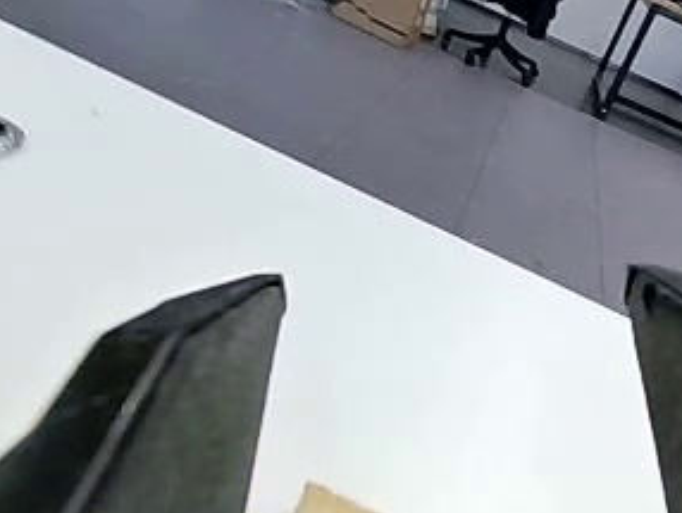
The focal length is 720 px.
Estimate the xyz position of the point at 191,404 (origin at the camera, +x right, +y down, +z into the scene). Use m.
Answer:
(-0.014, 0.015, 0.078)

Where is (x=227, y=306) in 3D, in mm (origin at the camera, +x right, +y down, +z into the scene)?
(-13, 6, 89)

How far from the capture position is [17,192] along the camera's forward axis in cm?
33.9

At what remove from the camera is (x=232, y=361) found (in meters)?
0.089

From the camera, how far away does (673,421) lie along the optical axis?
0.079 metres

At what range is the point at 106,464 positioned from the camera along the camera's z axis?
0.065 meters

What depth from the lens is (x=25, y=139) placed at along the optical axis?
373 millimetres

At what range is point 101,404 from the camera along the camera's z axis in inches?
2.79

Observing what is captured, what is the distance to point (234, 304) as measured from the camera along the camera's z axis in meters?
0.090

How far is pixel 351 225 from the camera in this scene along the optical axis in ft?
1.280

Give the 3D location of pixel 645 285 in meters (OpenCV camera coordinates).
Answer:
(0.039, 0.004, 0.087)

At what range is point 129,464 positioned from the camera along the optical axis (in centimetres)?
6.6
